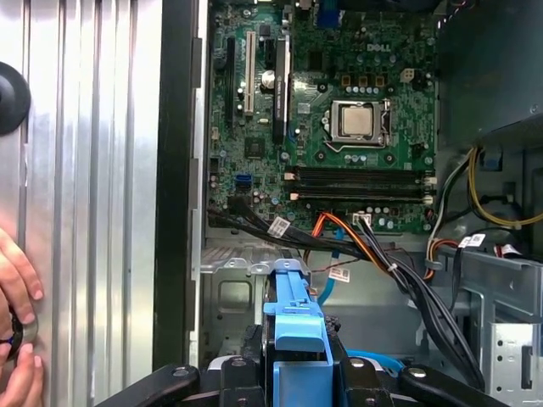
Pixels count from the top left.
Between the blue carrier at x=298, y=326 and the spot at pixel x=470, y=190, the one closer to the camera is the blue carrier at x=298, y=326.
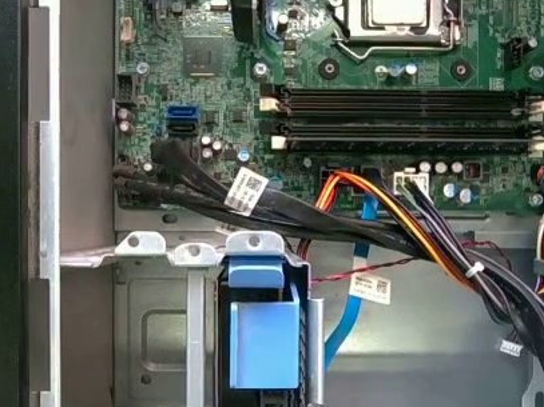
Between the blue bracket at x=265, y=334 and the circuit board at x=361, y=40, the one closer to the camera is the blue bracket.
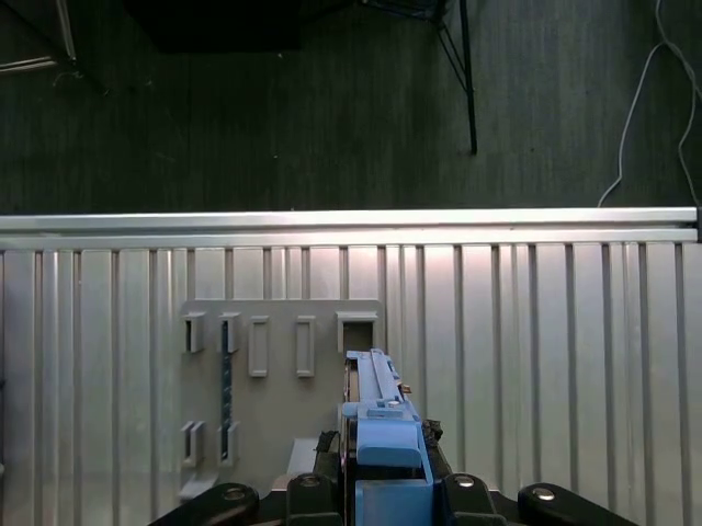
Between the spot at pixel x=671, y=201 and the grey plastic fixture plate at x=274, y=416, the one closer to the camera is the grey plastic fixture plate at x=274, y=416.
